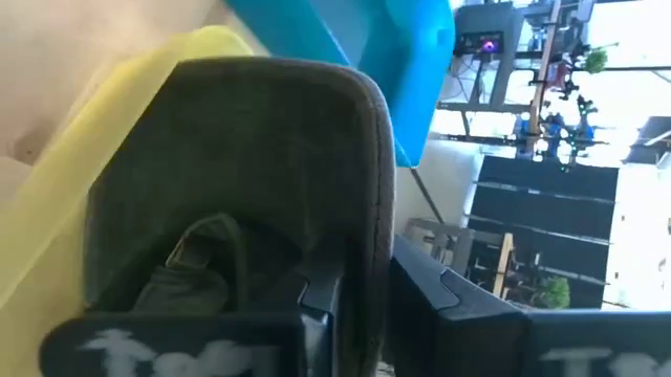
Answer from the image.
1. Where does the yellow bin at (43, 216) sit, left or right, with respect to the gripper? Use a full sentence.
With respect to the fingers, the yellow bin at (43, 216) is located on the left.
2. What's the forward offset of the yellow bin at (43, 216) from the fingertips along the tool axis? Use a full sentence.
Depth-wise, along the approach, the yellow bin at (43, 216) lies in front of the fingers by 0.029 meters.
